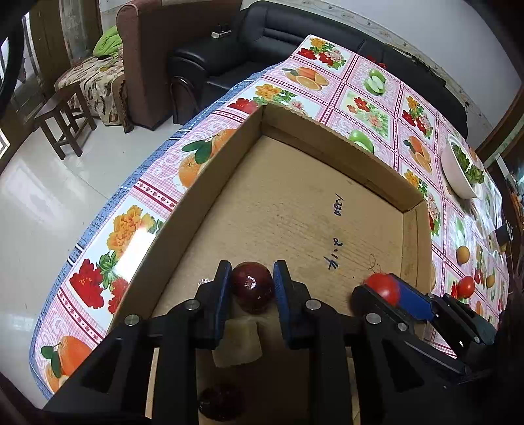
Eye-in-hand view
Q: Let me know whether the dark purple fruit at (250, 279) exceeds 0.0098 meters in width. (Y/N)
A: Y
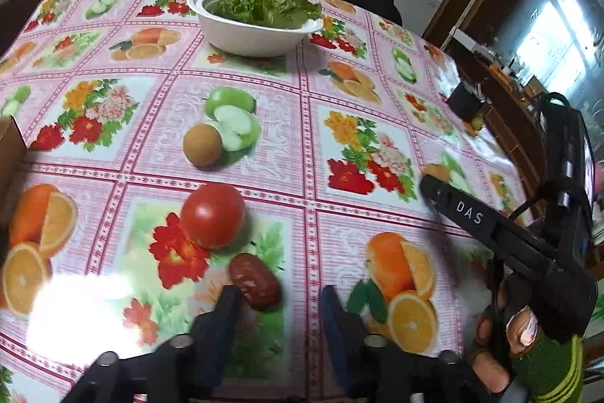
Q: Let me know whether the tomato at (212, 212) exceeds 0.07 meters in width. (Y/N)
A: N
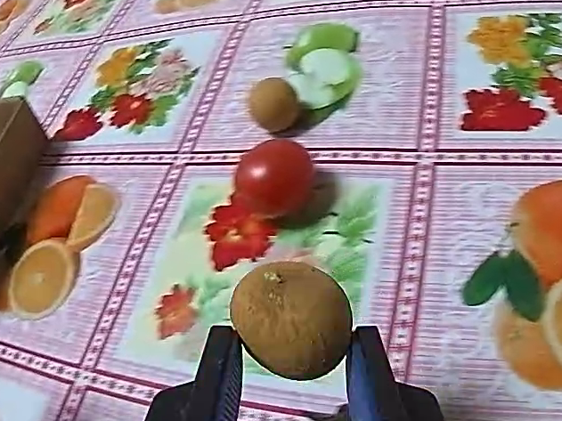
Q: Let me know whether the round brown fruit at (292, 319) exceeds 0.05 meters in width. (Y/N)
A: N
